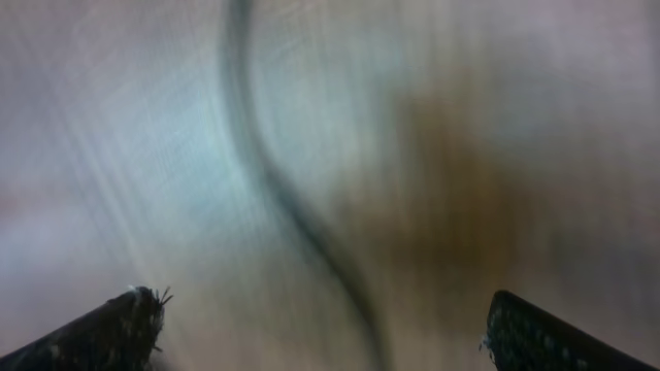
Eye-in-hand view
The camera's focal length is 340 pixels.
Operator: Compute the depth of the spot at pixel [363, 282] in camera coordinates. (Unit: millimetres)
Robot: Roughly 147mm.
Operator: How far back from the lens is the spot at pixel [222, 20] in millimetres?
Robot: Roughly 141mm.
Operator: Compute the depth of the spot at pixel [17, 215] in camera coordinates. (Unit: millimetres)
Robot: Roughly 198mm.
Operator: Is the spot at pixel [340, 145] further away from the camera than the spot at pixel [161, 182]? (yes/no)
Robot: No.
